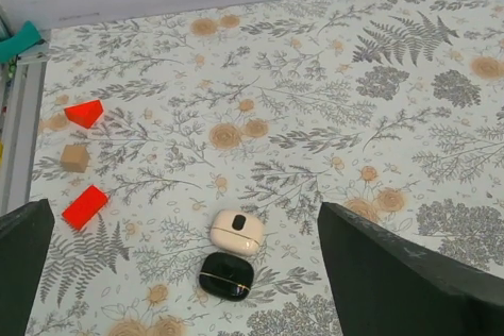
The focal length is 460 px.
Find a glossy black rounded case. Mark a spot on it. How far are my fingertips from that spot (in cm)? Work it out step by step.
Where the fingertips would meet: pixel (182, 211), depth ≈ 14.9 cm
Glossy black rounded case: pixel (225, 273), depth ≈ 45.5 cm
Ahead = object depth − fingertip depth = 45.5 − 14.9 = 30.6 cm
Right of the fingertips ≈ 3.9 cm
Down from the fingertips ≈ 10.1 cm
Distance = √(ahead² + right² + down²) = √(30.6² + 3.9² + 10.1²) = 32.5 cm
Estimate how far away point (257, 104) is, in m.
0.596
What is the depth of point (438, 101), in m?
0.573
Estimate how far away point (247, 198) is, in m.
0.523
